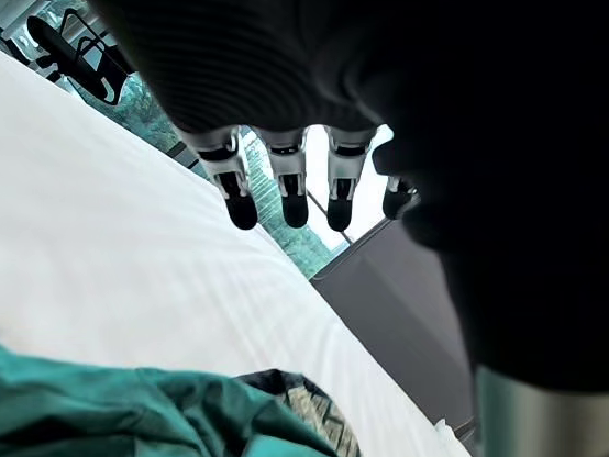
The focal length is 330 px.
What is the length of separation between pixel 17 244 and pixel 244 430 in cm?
16.9

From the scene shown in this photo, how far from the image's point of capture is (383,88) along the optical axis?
0.059 metres

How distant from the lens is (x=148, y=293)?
0.879ft

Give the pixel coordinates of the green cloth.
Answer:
(111, 435)

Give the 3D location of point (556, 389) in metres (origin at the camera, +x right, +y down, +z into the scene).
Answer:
(0.042, 0.027, 0.054)

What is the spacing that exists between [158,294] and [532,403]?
0.277 meters

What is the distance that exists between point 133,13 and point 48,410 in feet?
0.398

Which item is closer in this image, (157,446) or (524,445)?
(524,445)

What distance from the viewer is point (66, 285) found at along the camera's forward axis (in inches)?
7.90

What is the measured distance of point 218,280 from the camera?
1.352 ft

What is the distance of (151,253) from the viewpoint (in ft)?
1.066

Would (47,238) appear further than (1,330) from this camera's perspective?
Yes

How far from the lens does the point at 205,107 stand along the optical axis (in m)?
0.090

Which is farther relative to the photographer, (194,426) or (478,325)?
(194,426)

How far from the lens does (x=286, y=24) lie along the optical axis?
0.066 metres

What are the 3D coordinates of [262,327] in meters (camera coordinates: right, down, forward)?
(-0.054, 0.127, 0.418)

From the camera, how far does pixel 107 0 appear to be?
68 mm

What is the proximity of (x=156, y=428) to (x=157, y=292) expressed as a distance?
0.166m
